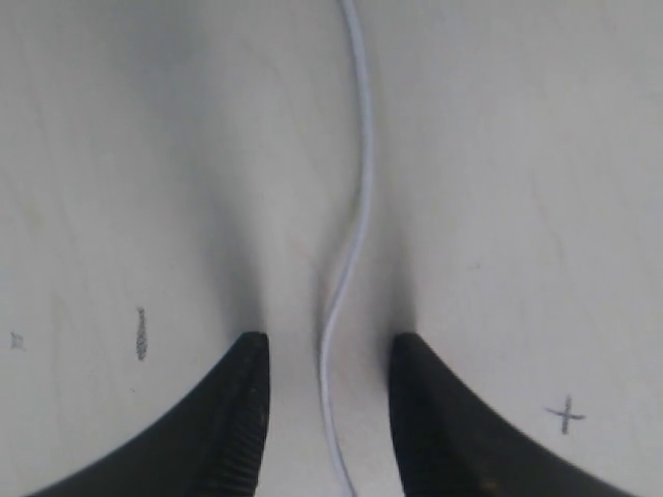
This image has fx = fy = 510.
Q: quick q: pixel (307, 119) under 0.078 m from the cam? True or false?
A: False.
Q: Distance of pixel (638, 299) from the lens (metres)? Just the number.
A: 0.120
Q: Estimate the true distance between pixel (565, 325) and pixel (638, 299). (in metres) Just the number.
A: 0.017
